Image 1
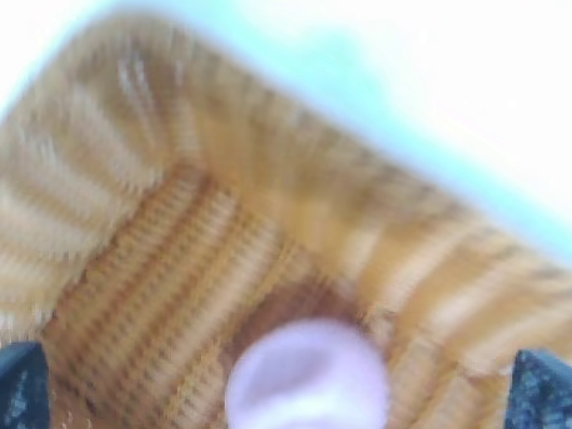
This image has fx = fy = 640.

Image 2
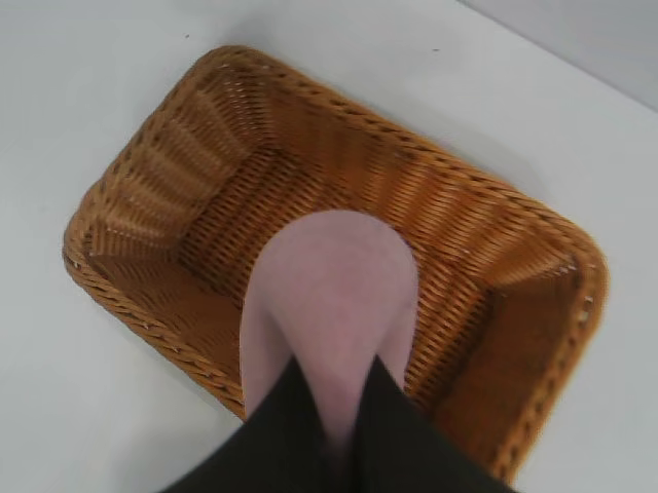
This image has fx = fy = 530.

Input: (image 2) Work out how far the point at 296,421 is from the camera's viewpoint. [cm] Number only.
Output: 8
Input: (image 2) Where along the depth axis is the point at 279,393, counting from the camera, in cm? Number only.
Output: 9
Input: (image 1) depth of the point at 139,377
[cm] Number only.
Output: 30
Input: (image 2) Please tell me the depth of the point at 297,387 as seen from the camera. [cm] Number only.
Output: 9
